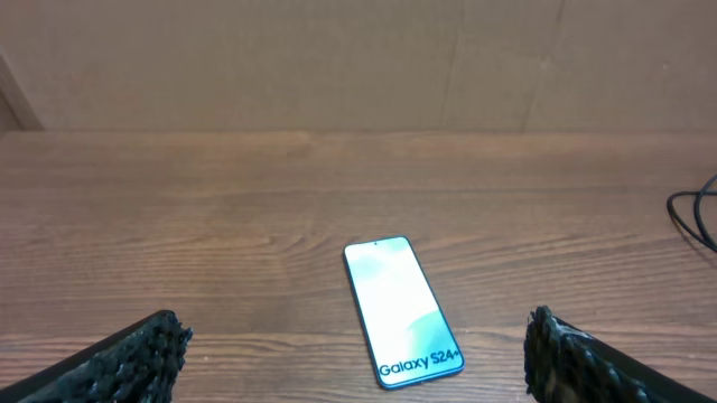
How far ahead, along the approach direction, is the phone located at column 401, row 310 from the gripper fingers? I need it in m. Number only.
0.190
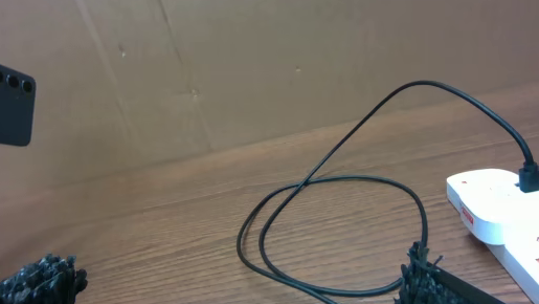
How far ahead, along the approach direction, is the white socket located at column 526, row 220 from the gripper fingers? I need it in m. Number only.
0.142
